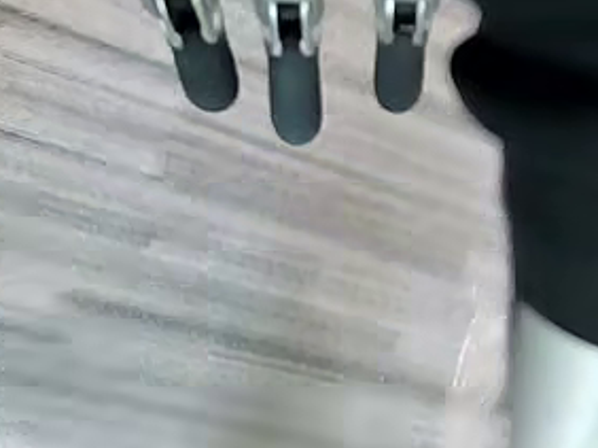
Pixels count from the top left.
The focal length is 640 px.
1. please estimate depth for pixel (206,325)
56 centimetres.
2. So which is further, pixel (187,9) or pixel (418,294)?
Pixel (418,294).
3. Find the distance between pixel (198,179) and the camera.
57 centimetres.
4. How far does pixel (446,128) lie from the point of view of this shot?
64 centimetres.
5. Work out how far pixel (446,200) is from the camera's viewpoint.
63 centimetres.
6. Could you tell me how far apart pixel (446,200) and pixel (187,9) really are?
50 centimetres.
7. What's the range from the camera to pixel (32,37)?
54 centimetres.
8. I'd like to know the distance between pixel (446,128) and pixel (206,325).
30 centimetres.
